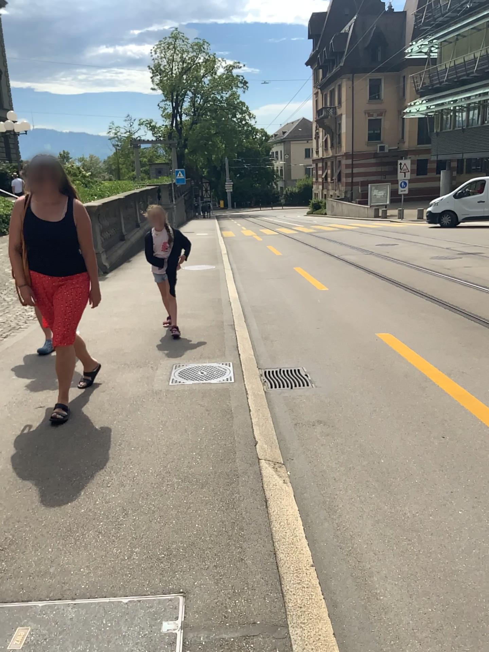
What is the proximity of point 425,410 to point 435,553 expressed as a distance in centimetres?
153

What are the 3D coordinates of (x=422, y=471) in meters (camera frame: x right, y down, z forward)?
(0.96, 0.82, 2.94)

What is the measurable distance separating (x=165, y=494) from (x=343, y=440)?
1.22 metres

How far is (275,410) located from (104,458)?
4.42ft

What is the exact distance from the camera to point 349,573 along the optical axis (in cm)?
219

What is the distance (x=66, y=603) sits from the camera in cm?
193

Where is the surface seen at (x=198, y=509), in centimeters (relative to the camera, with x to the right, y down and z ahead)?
(-21, 88, 252)

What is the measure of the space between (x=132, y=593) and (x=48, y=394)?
2363 mm

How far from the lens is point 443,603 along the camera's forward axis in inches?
79.3

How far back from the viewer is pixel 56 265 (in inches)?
142

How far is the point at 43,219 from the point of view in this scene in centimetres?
351

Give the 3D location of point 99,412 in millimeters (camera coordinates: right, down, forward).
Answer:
(-969, 631, 3678)

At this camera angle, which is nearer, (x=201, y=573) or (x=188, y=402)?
(x=201, y=573)

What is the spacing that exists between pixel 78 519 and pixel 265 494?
0.86m

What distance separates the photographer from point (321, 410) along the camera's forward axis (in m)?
3.83

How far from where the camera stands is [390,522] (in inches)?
99.3

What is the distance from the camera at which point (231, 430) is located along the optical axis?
3.35 meters

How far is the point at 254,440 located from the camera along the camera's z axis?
3164 mm

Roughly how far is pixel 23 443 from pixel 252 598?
6.10 ft
